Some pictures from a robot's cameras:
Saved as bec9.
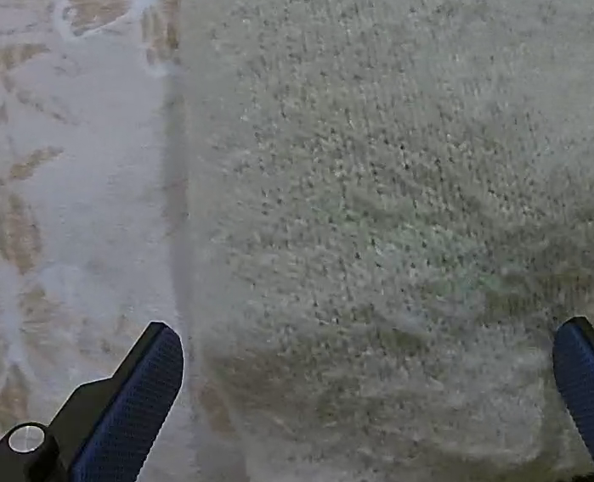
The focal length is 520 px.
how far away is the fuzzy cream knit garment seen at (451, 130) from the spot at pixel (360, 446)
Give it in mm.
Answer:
71
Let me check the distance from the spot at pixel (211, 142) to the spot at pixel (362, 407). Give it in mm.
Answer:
71
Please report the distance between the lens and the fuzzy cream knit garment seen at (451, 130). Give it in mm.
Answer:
107
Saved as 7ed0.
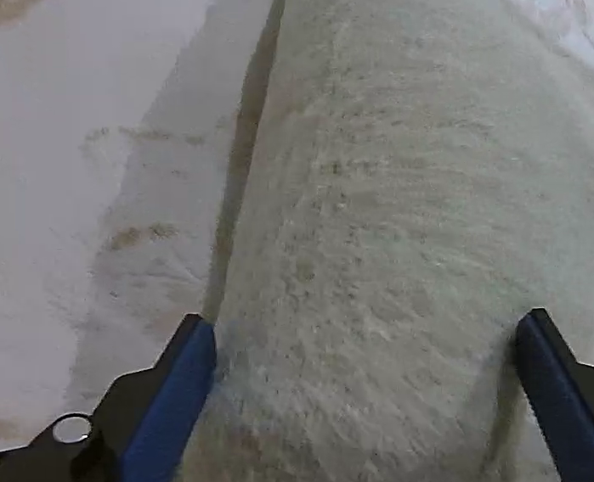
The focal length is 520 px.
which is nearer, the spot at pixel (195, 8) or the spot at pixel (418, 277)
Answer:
spot at pixel (418, 277)
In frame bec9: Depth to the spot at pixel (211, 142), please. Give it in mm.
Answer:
125
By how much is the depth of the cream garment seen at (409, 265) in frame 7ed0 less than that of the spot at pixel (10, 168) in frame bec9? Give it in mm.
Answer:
75
